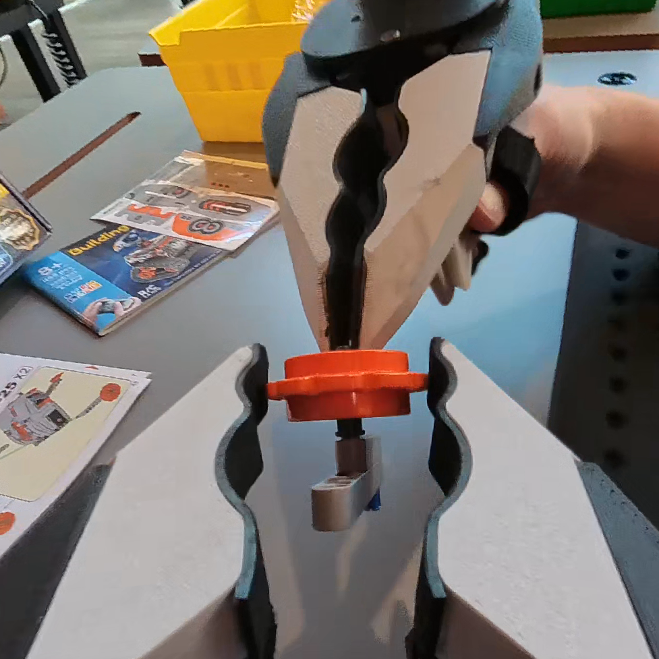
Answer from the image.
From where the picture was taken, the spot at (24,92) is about 3.338m away.
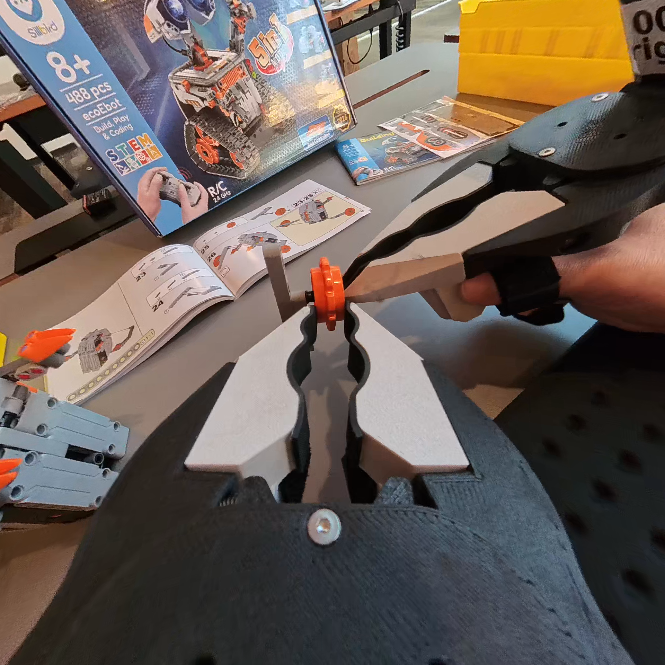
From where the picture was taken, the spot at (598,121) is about 0.122m away.
